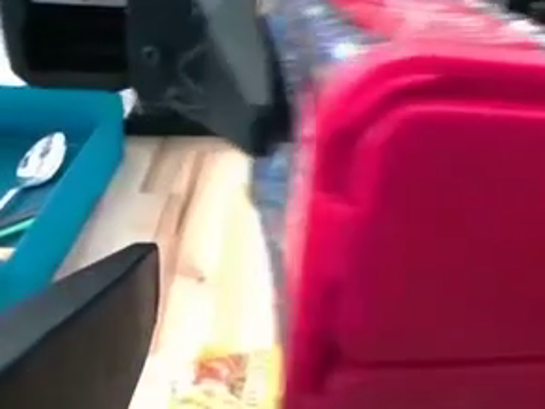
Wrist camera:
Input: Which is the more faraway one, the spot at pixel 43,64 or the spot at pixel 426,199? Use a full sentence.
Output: Ranking the spot at pixel 43,64 and the spot at pixel 426,199 by depth, the farther comes out as the spot at pixel 43,64.
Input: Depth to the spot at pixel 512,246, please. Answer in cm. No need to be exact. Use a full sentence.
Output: Seen from the camera, the spot at pixel 512,246 lies at a depth of 6 cm.
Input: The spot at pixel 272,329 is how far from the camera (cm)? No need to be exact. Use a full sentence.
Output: The distance between the camera and the spot at pixel 272,329 comes out to 46 cm.
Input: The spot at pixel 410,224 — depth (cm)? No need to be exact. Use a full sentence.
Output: The scene depth at the spot at pixel 410,224 is 6 cm.
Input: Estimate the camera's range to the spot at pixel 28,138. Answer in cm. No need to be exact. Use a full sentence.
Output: From the lens, the spot at pixel 28,138 is about 66 cm away.
